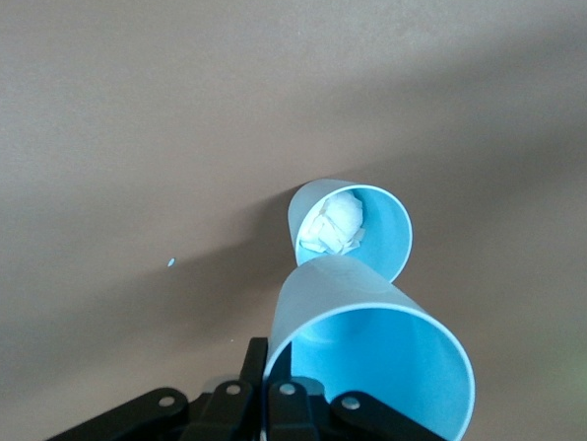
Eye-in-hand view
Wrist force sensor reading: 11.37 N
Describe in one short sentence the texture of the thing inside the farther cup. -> It looks crumpled and wrinkled.
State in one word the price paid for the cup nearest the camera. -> Unknown
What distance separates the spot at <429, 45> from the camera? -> ~295 mm
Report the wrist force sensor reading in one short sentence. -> The wrist force sensor reads 11.37 N.
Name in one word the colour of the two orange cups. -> Blue
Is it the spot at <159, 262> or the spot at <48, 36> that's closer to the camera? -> the spot at <48, 36>
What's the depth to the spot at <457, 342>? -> ~127 mm
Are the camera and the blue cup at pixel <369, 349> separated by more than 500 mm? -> nope
